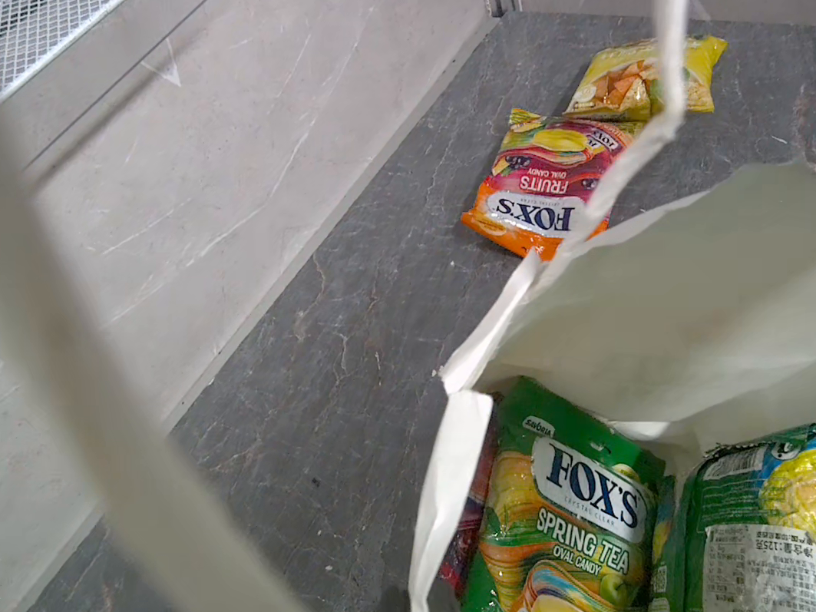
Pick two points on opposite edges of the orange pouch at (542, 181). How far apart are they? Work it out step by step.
Physical size: about 13.7 cm
Endpoints: (507, 247), (577, 118)
Size in pixels = sqrt((577 - 507)^2 + (247 - 118)^2) = 147 px
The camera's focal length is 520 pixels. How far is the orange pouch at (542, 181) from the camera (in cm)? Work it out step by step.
Distance = focal length * physical size / size in pixels = 520 * 13.7 / 147 = 48.5 cm
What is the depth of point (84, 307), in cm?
43.4
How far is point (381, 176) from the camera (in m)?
0.597
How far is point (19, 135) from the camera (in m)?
0.372
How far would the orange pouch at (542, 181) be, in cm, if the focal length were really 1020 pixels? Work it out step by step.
Distance = focal length * physical size / size in pixels = 1020 * 13.7 / 147 = 95.1 cm
